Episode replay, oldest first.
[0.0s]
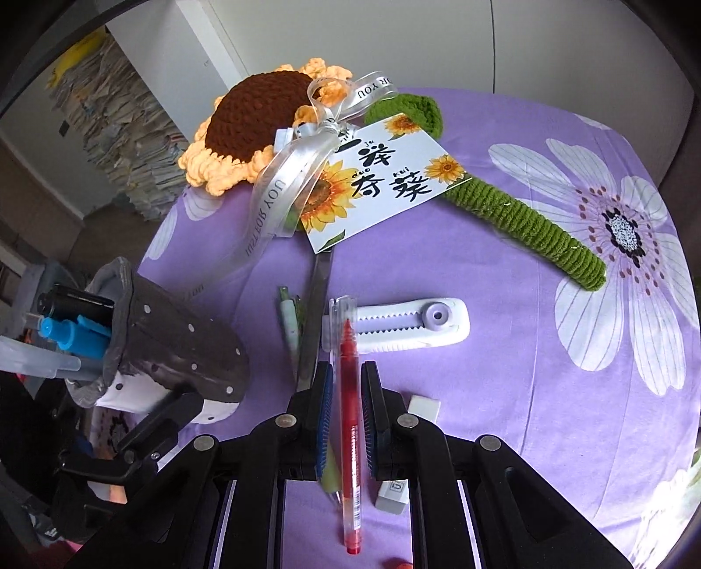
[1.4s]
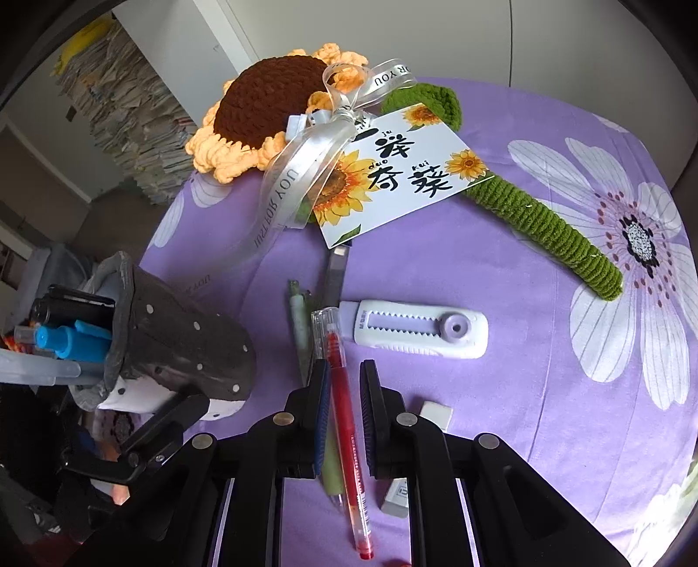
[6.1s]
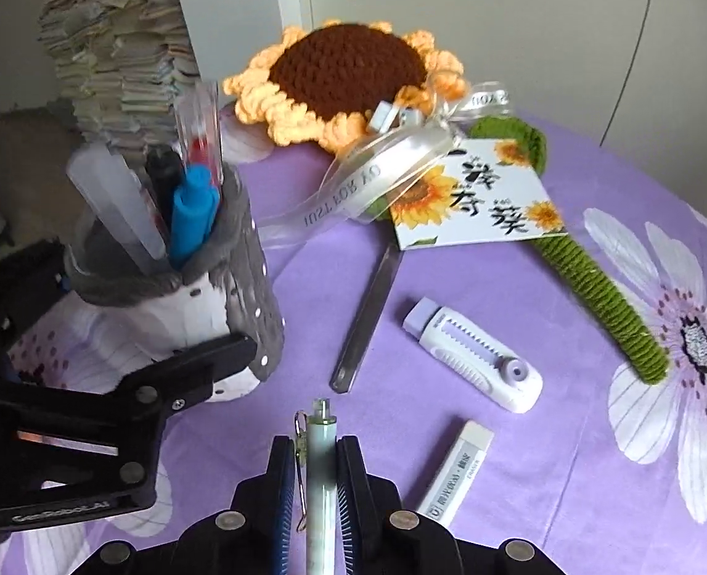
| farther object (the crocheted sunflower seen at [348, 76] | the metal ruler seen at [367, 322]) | crocheted sunflower |
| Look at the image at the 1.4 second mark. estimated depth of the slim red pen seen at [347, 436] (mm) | 118 |
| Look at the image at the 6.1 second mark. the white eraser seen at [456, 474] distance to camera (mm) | 151 |
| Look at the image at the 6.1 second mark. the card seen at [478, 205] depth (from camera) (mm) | 224 |
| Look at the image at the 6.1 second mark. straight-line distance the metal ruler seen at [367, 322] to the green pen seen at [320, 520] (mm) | 109 |
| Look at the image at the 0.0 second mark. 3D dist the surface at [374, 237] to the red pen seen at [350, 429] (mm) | 121 |
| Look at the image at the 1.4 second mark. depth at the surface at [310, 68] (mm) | 179 |
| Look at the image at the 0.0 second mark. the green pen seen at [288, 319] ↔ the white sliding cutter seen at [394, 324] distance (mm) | 64 |
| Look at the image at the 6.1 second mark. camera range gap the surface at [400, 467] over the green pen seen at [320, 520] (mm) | 48 |
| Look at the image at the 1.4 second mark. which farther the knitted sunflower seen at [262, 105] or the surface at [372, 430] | knitted sunflower seen at [262, 105] |
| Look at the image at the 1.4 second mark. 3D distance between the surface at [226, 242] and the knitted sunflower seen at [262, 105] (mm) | 125 |
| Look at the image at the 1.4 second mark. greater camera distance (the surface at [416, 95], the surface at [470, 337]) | surface at [416, 95] |
